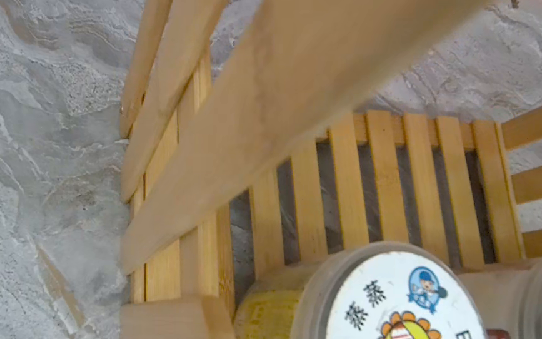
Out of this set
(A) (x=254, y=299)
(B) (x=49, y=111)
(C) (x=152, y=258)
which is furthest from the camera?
(B) (x=49, y=111)

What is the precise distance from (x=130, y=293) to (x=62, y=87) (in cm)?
12.1

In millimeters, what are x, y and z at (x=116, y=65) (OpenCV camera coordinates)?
(-99, -61, 257)

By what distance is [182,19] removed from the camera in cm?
12.0

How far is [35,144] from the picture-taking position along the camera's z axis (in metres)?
0.222

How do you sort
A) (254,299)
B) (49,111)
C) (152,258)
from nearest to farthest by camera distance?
1. (152,258)
2. (254,299)
3. (49,111)

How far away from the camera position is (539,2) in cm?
45.8

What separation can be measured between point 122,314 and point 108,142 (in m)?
0.095

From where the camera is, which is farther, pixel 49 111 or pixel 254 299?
pixel 49 111

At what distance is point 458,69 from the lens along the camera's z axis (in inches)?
15.21

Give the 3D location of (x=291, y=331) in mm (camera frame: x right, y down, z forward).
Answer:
(7, 60, 164)

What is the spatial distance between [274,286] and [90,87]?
0.515 ft

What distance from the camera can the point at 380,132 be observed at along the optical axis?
30.1 centimetres

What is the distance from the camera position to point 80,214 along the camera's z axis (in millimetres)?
222

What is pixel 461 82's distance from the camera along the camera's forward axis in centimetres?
38.3

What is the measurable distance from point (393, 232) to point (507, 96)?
0.197 meters

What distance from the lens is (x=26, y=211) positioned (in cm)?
21.1

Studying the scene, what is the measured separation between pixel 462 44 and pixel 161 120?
32.4cm

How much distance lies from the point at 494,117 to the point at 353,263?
0.274 m

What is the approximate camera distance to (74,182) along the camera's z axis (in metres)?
0.225

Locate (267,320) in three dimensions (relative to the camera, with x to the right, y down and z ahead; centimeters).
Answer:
(-0.3, 6.2, 18.1)

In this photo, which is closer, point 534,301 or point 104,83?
point 534,301
